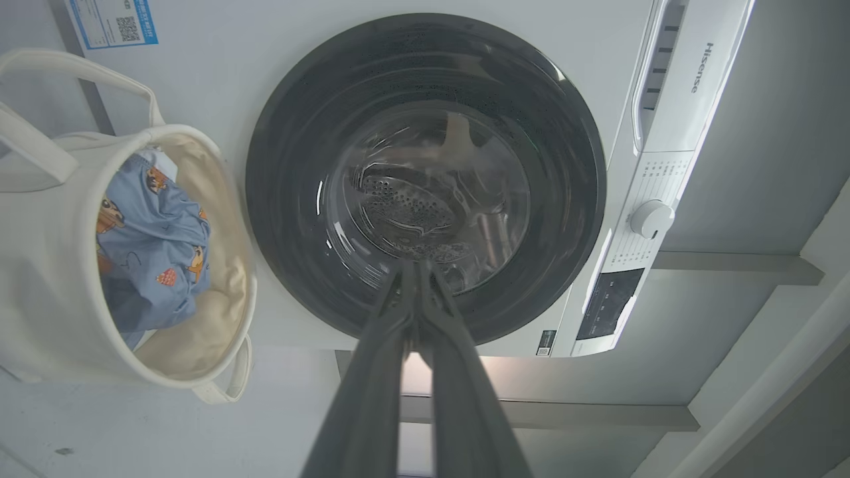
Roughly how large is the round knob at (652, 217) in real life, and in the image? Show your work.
Real span ≈ 5.4 cm
Edge pixels: (641, 235), (663, 202)
Span in pixels = √((663 − 641)² + (235 − 202)²) = 40 px
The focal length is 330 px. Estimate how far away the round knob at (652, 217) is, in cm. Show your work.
Depth = focal length × real span ÷ span in pixels = 330 × 5.4 ÷ 40 = 44.6 cm
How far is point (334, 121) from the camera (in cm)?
41.2
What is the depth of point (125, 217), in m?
0.32
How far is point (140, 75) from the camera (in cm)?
40.6
